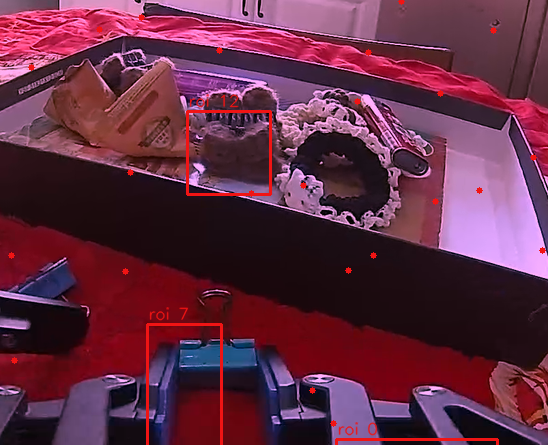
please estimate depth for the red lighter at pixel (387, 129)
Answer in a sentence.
The depth is 0.286 m.

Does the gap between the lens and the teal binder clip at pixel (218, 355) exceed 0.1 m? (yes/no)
yes

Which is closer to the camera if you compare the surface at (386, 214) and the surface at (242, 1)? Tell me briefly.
The surface at (386, 214), it seems.

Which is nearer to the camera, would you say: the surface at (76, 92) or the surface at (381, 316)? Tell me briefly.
Should be the surface at (381, 316).

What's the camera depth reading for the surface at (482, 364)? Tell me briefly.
About 0.183 m.

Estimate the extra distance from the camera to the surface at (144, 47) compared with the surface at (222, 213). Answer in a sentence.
The gap is 0.206 m.

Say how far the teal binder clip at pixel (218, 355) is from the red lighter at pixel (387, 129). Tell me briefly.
0.187 m

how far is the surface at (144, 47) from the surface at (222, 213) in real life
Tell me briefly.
About 0.266 m apart.

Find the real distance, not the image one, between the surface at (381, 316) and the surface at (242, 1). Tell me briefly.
Approximately 1.746 m.

